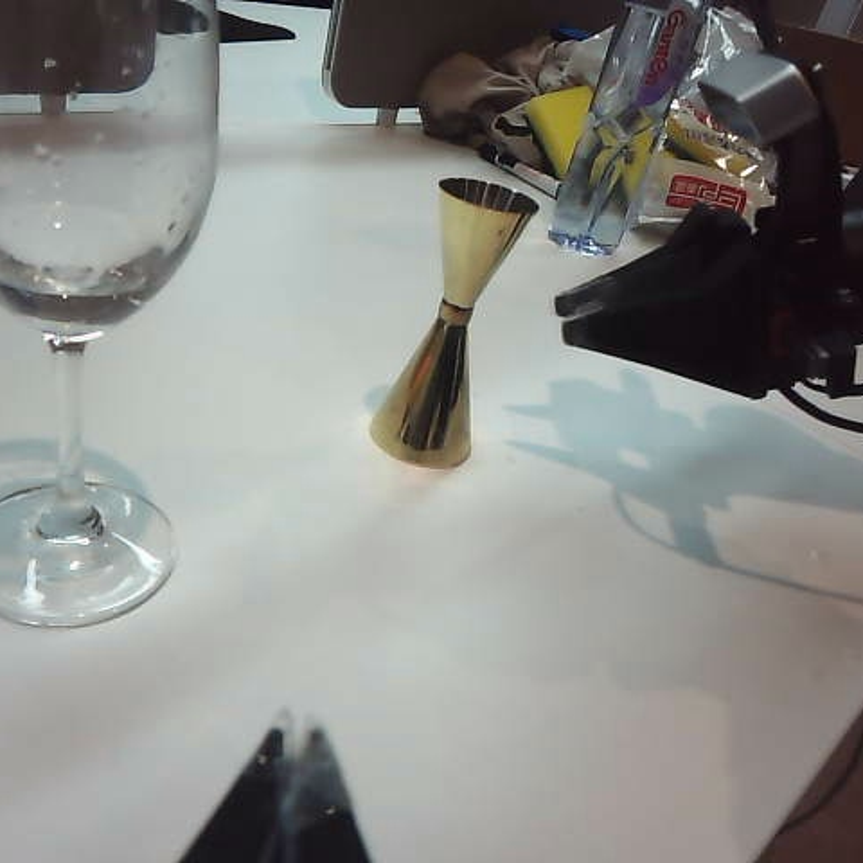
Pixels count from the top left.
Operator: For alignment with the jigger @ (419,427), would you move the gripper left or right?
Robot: Right.
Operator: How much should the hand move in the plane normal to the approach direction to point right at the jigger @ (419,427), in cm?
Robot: Right: 2.9 centimeters, down: 10.3 centimeters.
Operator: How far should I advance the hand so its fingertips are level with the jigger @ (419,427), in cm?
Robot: 27.2 centimeters.
